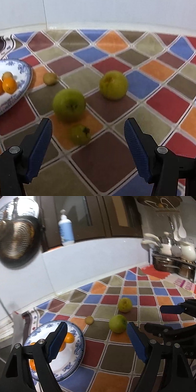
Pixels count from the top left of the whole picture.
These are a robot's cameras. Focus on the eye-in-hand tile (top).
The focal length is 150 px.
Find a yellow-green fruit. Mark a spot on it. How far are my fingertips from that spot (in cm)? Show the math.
Where the fingertips would meet: pixel (89, 121), depth ~ 12.9 cm
Yellow-green fruit: pixel (113, 84), depth ~ 23.3 cm
Ahead = object depth - fingertip depth = 23.3 - 12.9 = 10.4 cm
Right of the fingertips ~ 3.9 cm
Down from the fingertips ~ -2.9 cm
Distance = sqrt(ahead**2 + right**2 + down**2) = sqrt(10.4**2 + 3.9**2 + (-2.9)**2) = 11.5 cm
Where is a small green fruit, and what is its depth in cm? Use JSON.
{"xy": [80, 134], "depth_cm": 18.2}
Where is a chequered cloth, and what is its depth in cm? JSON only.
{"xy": [104, 162], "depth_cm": 17.2}
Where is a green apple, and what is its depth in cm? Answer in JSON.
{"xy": [69, 105], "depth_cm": 20.4}
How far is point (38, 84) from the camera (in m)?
0.298
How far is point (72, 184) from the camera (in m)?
0.148
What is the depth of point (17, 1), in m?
0.387
